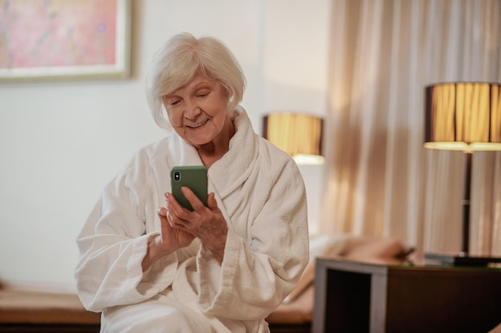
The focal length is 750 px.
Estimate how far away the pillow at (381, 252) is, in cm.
377.0
